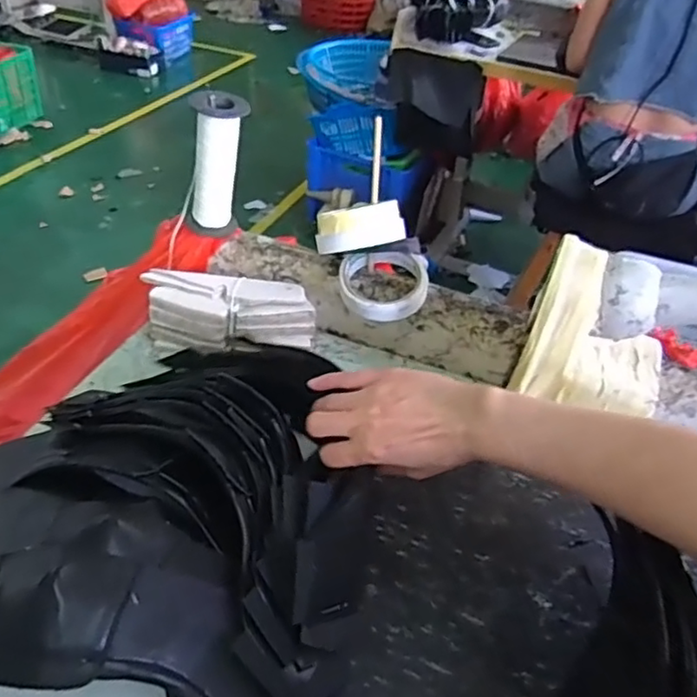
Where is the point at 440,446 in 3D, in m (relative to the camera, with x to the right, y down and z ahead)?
(0.065, 0.069, 0.449)

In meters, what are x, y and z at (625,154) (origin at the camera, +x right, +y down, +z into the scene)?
(0.719, -0.503, 1.654)

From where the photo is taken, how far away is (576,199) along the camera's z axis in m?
1.694

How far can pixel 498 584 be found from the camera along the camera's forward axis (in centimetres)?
49.6

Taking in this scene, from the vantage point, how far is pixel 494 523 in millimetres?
541

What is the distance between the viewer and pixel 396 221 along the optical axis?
68.4 cm

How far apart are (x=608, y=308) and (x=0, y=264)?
2.165m

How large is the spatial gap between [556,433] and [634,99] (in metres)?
1.520

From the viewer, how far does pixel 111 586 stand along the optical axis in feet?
1.301

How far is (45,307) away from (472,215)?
178.2 cm

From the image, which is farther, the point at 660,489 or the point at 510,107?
the point at 510,107

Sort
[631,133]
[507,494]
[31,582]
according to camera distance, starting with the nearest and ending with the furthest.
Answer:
[31,582] → [507,494] → [631,133]

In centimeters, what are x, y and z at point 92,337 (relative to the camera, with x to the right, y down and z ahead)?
(-32.7, -1.4, 81.4)

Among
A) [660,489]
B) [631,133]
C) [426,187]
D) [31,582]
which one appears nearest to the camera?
[660,489]

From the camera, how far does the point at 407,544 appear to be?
51.9 cm

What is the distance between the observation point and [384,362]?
726 millimetres

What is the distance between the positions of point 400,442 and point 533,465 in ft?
0.315

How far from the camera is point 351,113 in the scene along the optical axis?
2.492 m

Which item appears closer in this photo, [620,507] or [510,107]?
[620,507]

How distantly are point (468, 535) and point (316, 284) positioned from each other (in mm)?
336

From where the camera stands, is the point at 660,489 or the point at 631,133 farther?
the point at 631,133

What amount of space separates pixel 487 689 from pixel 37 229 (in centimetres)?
242.3

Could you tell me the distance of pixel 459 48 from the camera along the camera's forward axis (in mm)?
2005
